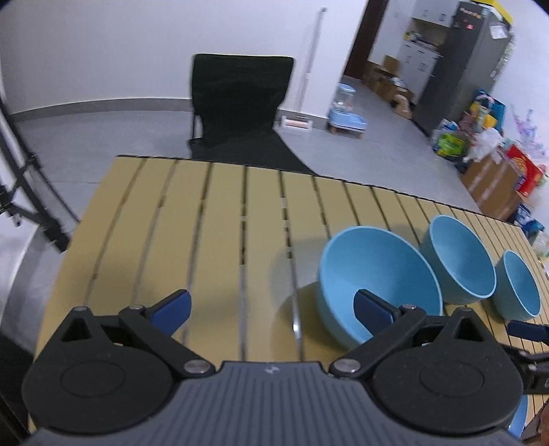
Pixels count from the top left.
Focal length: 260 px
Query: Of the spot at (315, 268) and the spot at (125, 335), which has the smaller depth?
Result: spot at (125, 335)
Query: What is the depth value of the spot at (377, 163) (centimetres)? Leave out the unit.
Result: 160.6
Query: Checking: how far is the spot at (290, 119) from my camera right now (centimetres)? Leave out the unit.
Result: 159.1
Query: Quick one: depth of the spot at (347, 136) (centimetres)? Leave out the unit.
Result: 177.2
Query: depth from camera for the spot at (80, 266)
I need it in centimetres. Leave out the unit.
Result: 24.5
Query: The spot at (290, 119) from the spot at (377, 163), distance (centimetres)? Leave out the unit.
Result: 65.8
